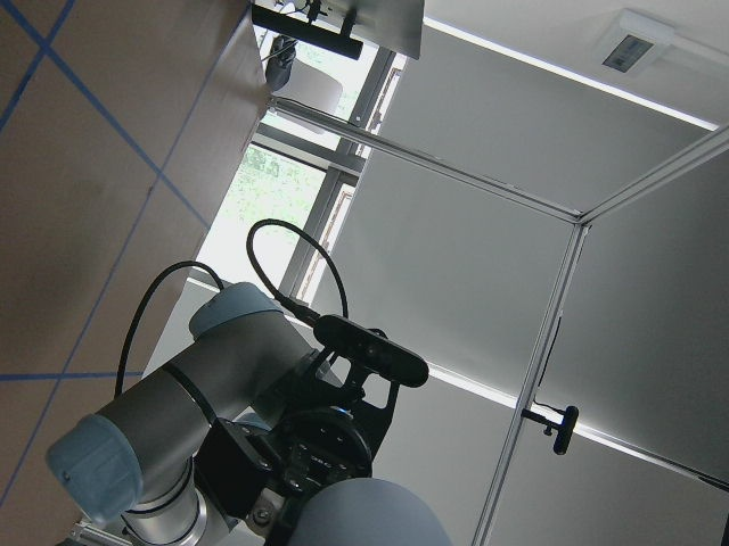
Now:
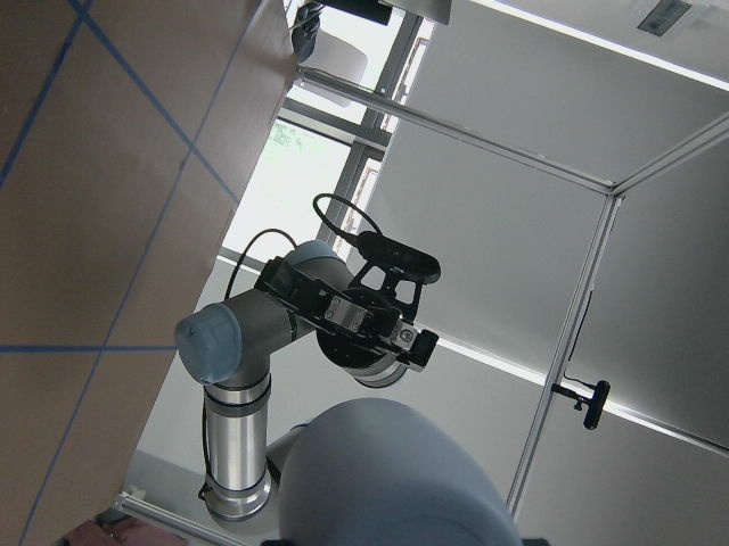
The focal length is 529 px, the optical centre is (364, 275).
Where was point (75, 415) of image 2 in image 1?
[31, 446]
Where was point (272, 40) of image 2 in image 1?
[244, 71]
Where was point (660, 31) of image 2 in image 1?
[624, 67]
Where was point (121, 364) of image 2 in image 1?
[81, 392]
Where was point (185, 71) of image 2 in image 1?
[152, 100]
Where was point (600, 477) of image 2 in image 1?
[571, 502]
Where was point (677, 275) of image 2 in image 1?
[643, 302]
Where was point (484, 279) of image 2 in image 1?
[456, 304]
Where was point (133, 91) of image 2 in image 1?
[98, 121]
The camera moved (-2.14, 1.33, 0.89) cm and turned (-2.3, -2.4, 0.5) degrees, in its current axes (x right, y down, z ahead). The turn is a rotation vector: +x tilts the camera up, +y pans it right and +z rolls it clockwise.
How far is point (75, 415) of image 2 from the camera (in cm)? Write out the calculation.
Match in image 1: (31, 446)
Lens distortion: small
Without the rotation = (31, 446) rotated by (2.3, 2.4, -0.5) degrees = (66, 422)
Shift in x = 66 - 75 = -9 px, too small to triangulate
Estimated depth ~ 94.0 cm
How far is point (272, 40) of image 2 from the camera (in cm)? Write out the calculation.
Match in image 1: (244, 71)
Lens distortion: small
Without the rotation = (244, 71) rotated by (2.3, 2.4, -0.5) degrees = (263, 49)
Shift in x = 263 - 272 = -9 px, too small to triangulate
Estimated depth ~ 116.8 cm
